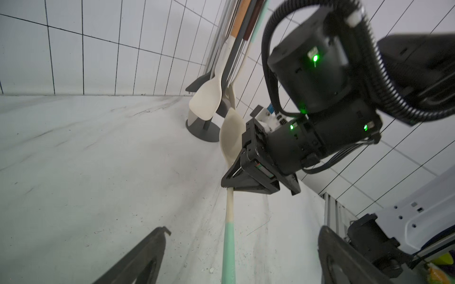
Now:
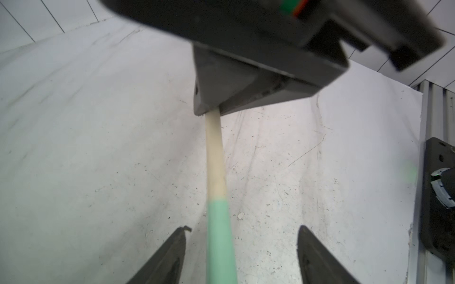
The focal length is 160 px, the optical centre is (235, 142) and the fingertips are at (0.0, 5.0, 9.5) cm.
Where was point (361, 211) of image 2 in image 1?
[292, 276]
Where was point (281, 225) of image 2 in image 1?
[239, 281]
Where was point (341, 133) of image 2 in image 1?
[280, 217]
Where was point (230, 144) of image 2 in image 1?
[208, 212]
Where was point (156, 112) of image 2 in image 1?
[156, 176]
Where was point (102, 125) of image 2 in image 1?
[110, 177]
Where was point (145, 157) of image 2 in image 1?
[142, 211]
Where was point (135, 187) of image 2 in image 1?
[131, 235]
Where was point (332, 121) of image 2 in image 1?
[275, 208]
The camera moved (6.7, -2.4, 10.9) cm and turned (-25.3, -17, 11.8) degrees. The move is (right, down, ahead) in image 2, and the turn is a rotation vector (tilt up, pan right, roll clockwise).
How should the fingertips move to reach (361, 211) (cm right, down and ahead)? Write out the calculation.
Match in image 1: (292, 276)
Lens distortion: small, but non-square pixels can throw off triangulation
Estimated depth ≈ 20.7 cm
Right of the camera ≈ 16.3 cm
Down from the camera ≈ 8.4 cm
From the fingertips = (right, down, depth) − fingertips = (16.3, 8.4, 20.7) − (0.0, 5.0, 9.5) = (16.3, 3.4, 11.2) cm
Would the fingertips close on that exact spot? no
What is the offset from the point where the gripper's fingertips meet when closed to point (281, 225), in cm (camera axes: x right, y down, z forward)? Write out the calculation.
Match in image 1: (239, 281)
Lens distortion: small, but non-square pixels can throw off triangulation
Estimated depth ≈ 19.1 cm
Right of the camera ≈ 5.4 cm
Down from the camera ≈ 9.3 cm
From the fingertips = (right, down, depth) − fingertips = (5.4, 9.3, 19.1) − (0.0, 5.0, 9.5) = (5.4, 4.3, 9.6) cm
Would the fingertips close on that exact spot? no
